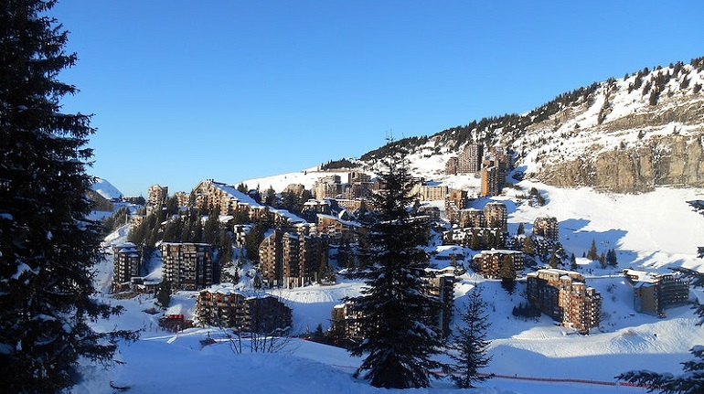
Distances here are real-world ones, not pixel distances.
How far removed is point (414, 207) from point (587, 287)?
2192 inches

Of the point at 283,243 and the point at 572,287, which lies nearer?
the point at 572,287

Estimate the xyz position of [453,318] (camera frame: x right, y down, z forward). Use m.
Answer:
(12.22, 14.71, 54.19)

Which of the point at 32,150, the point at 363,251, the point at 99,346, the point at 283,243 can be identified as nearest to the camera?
the point at 32,150

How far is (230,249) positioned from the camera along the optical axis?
241 ft

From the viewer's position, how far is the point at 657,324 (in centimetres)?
5288

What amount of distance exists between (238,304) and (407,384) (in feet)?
136

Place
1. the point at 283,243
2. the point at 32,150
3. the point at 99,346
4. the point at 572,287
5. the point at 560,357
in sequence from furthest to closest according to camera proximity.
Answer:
the point at 283,243 > the point at 572,287 > the point at 560,357 > the point at 99,346 > the point at 32,150

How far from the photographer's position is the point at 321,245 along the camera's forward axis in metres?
73.8

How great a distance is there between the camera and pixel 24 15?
261 inches

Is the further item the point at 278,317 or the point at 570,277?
the point at 570,277

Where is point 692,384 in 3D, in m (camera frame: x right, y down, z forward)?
(4.86, 2.67, 6.39)

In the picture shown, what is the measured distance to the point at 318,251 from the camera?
72125 millimetres

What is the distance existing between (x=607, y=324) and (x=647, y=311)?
9.45 meters

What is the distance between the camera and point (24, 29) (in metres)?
6.95

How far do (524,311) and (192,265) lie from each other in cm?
4871

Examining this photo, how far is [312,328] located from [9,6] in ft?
161

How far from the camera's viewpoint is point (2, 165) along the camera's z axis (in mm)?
6434

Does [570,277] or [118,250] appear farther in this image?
[118,250]

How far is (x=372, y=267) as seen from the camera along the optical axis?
13.6 m

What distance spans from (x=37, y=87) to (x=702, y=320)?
36.5ft

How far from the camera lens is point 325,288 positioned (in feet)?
204

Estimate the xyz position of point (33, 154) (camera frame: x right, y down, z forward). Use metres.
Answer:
(-4.71, -0.62, 6.62)
